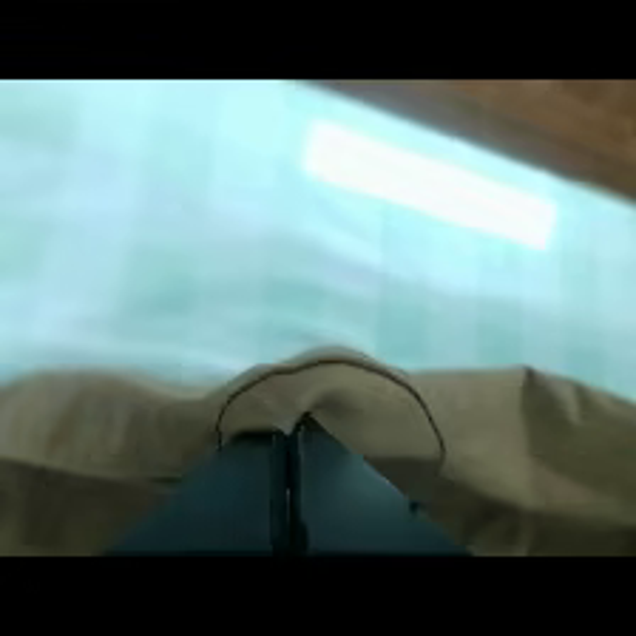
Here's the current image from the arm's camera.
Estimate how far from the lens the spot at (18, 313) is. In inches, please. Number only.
13

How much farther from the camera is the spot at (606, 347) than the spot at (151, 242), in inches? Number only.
5

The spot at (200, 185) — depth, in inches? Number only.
15

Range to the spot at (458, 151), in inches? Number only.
19

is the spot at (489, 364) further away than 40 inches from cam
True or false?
False.

